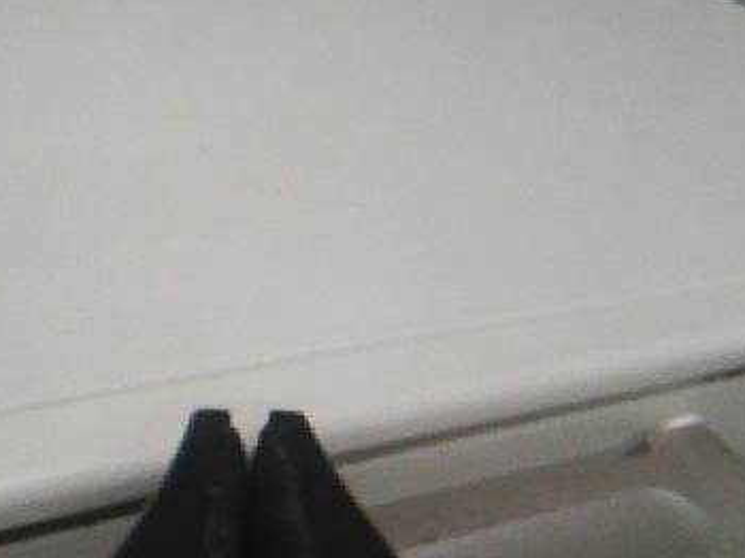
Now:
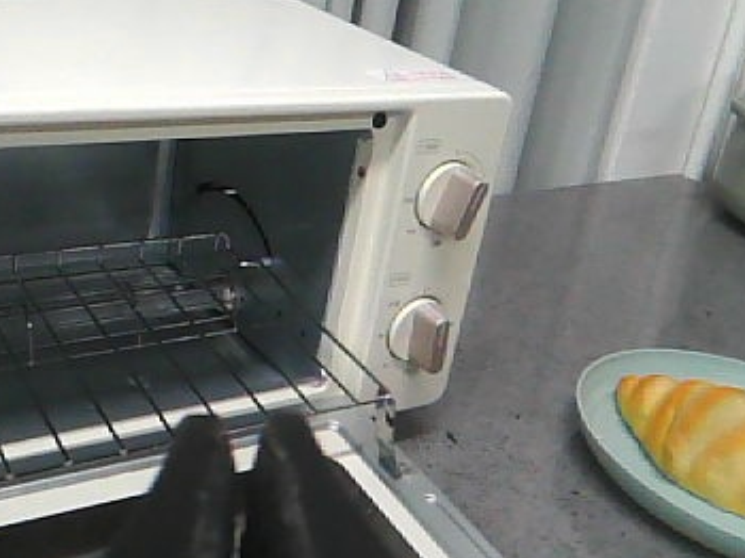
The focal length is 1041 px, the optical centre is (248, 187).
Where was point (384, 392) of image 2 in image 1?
out of view
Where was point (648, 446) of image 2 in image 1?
out of view
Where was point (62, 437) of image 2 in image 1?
out of view
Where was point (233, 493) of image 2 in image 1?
on the gripper
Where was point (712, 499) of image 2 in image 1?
out of view
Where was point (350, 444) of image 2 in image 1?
out of view
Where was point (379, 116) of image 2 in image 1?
out of view
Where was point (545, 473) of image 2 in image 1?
out of view
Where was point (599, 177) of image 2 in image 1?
out of view
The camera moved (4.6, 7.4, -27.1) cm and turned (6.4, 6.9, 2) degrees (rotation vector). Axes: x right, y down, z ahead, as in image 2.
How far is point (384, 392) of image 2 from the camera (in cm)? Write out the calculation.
Same point in image 1: out of view, so can't triangulate
Depth ≈ 52.2 cm
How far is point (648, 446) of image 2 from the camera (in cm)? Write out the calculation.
Same point in image 1: out of view, so can't triangulate
Depth ≈ 57.8 cm
